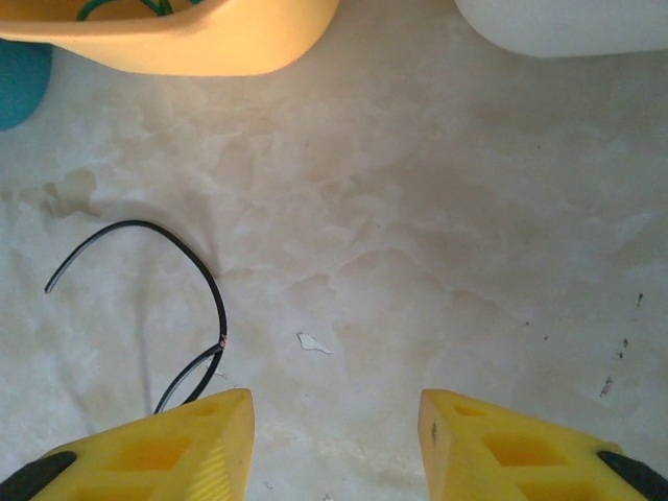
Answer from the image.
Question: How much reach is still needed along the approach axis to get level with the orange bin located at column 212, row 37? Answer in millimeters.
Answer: Estimated 85 mm.

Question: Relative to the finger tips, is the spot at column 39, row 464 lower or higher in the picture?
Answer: The spot at column 39, row 464 is lower in the picture.

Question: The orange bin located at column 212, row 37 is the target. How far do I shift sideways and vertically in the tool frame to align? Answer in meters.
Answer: It's 0.041 m left and 0.079 m up in the gripper's frame.

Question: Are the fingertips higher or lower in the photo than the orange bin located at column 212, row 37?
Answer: In the photo, the fingertips appear lower than the orange bin located at column 212, row 37.

